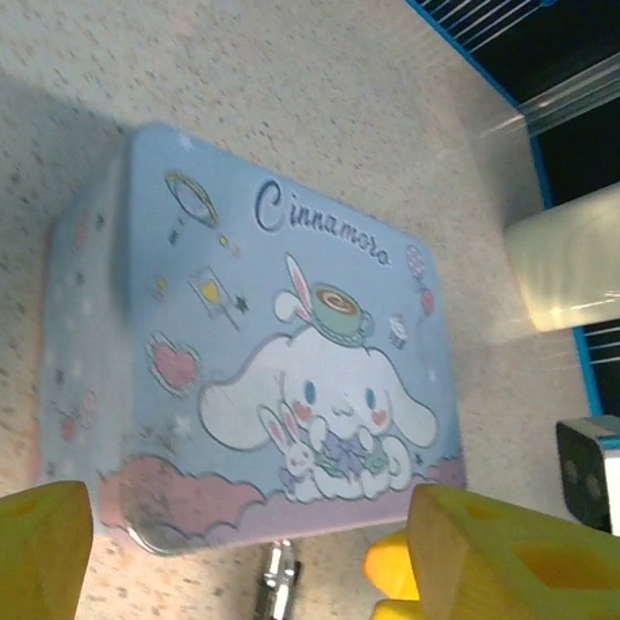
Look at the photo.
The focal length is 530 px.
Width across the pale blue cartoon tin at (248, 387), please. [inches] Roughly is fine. 5 inches
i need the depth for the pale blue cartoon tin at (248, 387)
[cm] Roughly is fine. 17 centimeters
